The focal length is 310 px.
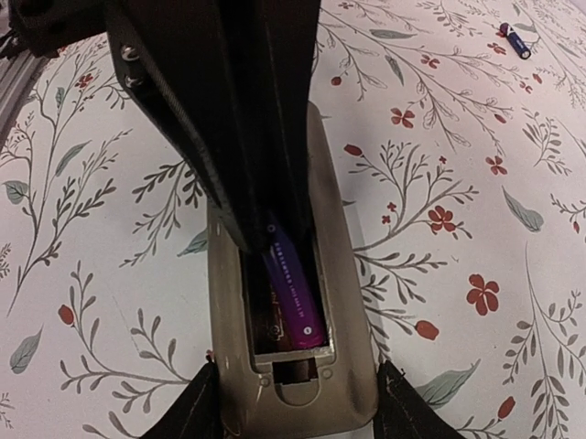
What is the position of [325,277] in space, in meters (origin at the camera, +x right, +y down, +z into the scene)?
(0.009, 0.018, 0.093)

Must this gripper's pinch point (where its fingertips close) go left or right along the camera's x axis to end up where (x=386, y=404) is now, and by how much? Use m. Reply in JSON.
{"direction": "right", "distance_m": 0.025}

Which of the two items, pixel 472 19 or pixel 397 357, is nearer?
pixel 397 357

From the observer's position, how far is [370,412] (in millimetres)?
78

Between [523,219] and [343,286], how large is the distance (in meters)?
0.10

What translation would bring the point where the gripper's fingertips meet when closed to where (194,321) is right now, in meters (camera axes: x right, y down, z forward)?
(-0.038, -0.014, 0.013)

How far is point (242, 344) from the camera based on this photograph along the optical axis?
84 millimetres

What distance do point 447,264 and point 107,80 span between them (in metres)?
0.23

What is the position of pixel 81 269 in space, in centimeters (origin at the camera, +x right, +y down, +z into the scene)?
(-9.5, 2.3, 11.5)

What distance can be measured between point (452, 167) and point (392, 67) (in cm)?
7.6

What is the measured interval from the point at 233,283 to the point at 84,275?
0.08m

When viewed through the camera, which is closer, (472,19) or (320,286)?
(320,286)

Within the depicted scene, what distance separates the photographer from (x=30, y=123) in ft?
0.53

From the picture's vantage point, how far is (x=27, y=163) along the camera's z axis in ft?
0.48

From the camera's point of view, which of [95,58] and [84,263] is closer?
[84,263]

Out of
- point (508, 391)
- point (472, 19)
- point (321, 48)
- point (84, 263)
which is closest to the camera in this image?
point (508, 391)

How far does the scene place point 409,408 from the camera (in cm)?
6.3

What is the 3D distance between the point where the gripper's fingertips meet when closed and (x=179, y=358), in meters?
0.04

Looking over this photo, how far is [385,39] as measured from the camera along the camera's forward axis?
18.0cm

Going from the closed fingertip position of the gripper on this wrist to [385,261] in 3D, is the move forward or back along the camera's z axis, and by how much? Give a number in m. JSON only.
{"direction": "forward", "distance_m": 0.021}

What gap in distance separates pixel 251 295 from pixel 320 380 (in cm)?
3.2

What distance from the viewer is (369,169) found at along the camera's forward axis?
13.3 centimetres

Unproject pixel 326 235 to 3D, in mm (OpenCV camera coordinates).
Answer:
(10, 6, 100)

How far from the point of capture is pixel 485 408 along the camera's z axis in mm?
87

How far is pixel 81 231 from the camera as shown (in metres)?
0.12

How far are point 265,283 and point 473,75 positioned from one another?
0.18 metres

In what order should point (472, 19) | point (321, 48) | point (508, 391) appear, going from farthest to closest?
point (472, 19) → point (321, 48) → point (508, 391)
